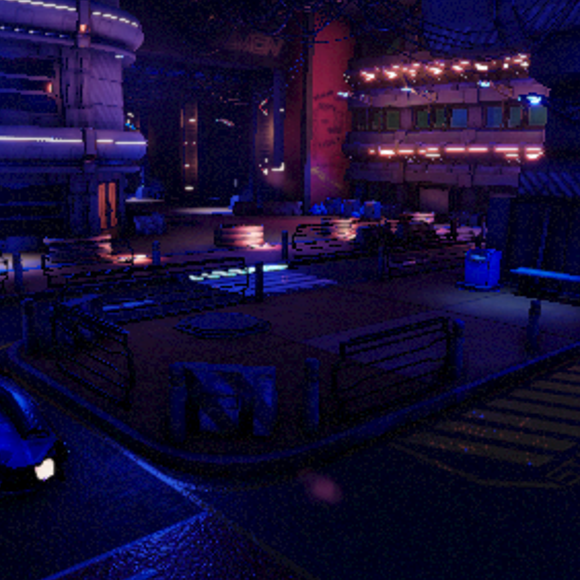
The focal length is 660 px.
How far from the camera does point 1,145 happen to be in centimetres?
2369

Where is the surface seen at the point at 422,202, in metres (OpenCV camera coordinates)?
(8.44, -5.47, 41.91)

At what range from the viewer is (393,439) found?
960cm

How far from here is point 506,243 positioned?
66.6ft

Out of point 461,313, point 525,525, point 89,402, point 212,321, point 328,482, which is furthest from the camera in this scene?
point 461,313

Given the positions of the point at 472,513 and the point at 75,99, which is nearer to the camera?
the point at 472,513

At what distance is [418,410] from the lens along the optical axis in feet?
33.9

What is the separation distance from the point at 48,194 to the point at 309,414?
20.6 metres

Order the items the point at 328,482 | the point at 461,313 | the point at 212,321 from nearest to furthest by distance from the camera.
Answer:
1. the point at 328,482
2. the point at 212,321
3. the point at 461,313

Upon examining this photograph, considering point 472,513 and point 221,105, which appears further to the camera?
point 221,105

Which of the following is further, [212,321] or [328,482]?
[212,321]

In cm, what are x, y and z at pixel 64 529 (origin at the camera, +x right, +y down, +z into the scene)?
(-246, 263, 714)

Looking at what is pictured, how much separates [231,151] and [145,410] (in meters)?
40.3

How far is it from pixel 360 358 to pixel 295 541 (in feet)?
20.1

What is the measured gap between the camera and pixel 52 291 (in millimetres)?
18574

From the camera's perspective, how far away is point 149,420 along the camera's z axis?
9.64 m

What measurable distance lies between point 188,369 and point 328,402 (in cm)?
248

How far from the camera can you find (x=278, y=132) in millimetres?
43874

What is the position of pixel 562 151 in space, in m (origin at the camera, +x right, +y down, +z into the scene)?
(8.11, -4.09, 19.65)

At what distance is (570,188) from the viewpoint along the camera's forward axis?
1917 centimetres

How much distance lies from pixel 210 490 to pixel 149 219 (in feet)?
82.8

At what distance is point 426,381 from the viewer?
37.9 feet

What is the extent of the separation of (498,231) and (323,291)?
19.4 ft
